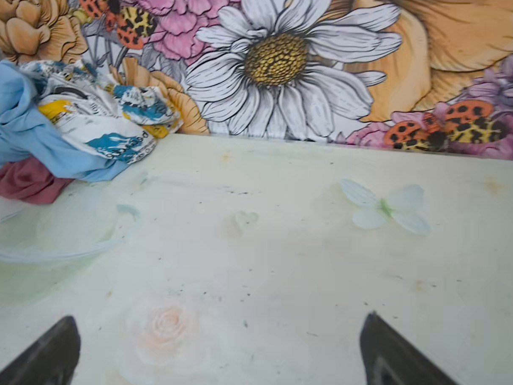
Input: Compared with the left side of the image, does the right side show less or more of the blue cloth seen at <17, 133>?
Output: less
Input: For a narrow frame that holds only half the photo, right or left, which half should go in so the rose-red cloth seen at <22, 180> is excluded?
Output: right
